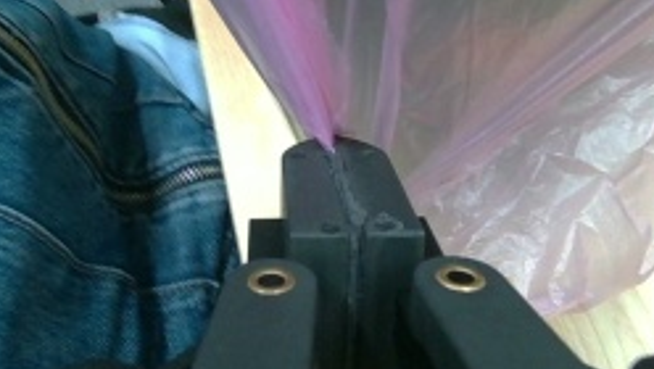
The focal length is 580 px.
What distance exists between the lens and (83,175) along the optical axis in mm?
209

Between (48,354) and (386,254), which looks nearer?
(386,254)

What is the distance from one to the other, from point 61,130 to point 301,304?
164 mm

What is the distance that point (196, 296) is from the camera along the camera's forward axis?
0.768ft

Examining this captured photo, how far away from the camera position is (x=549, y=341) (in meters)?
0.06

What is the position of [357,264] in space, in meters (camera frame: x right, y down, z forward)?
(0.004, 0.011, 0.080)

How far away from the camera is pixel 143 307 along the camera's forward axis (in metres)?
0.22

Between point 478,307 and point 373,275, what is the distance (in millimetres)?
16

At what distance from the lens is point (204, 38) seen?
0.884 ft

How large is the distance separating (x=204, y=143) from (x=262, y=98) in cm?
4.0

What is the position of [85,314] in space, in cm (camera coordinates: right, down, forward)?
(-8.2, 4.4, 19.1)

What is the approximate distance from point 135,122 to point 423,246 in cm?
23.0

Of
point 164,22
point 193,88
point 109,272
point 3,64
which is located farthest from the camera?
point 164,22

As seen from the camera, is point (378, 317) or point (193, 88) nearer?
point (378, 317)

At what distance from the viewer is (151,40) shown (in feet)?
1.11

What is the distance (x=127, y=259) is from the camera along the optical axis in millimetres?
229

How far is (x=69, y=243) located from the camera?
19.2cm
